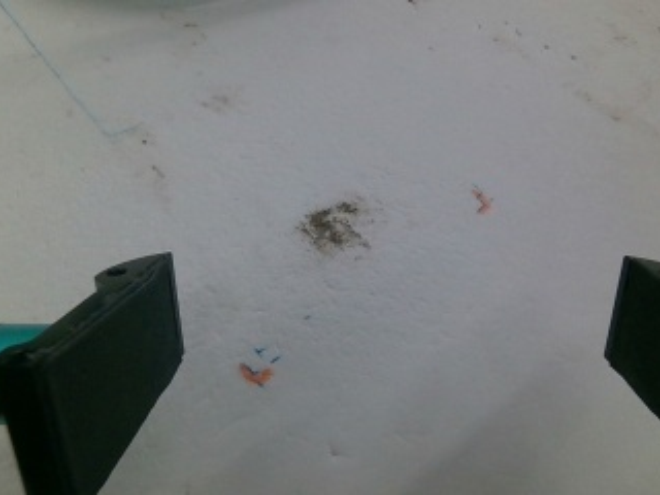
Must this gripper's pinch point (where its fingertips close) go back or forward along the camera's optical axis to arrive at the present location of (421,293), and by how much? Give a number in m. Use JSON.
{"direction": "forward", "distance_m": 0.025}

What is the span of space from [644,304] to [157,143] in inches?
6.04

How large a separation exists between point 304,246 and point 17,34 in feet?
0.521

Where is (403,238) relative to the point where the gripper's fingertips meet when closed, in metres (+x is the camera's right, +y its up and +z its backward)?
(0.009, 0.009, -0.036)

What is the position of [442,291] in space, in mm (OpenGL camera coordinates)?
(35, -14, -138)

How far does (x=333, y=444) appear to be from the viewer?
0.111m

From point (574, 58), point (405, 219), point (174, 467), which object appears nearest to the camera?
point (174, 467)

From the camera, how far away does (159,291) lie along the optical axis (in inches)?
3.53

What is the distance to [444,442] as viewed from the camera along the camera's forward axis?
4.45 inches

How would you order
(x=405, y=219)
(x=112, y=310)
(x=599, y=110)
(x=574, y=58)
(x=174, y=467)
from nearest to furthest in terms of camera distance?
(x=112, y=310) < (x=174, y=467) < (x=405, y=219) < (x=599, y=110) < (x=574, y=58)

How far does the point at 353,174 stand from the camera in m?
0.162

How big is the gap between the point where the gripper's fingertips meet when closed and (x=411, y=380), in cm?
3.2

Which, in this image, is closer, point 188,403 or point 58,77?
point 188,403

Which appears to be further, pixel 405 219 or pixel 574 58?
pixel 574 58

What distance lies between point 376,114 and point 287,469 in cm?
13.4

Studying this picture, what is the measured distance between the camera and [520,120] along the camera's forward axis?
0.618 feet

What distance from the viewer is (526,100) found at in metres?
0.197

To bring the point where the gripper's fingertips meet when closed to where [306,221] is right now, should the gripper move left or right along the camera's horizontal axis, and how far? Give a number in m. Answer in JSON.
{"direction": "left", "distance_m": 0.023}

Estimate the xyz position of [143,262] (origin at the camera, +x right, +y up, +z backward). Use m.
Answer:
(-0.038, -0.003, -0.092)

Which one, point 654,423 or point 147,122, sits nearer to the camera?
point 654,423

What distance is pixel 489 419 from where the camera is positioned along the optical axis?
11.7 cm

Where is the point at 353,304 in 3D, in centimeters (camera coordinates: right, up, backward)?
(0.7, -1.7, -13.3)

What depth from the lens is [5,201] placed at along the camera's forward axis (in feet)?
0.469

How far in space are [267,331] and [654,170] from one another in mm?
171

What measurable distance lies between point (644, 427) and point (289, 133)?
148 millimetres

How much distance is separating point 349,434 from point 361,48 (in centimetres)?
16.9

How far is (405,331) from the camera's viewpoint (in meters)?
0.130
